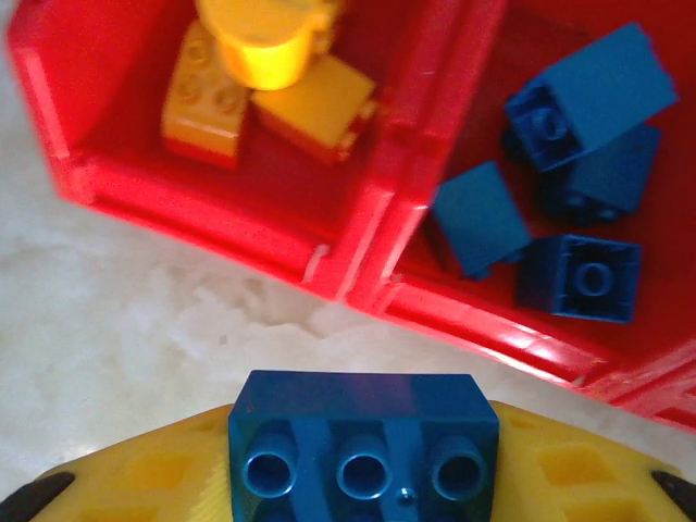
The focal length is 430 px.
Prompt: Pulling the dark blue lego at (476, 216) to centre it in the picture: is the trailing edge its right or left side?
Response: right

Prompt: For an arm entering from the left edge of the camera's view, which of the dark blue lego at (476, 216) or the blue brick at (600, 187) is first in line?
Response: the dark blue lego

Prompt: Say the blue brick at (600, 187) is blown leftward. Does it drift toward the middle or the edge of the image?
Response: the middle

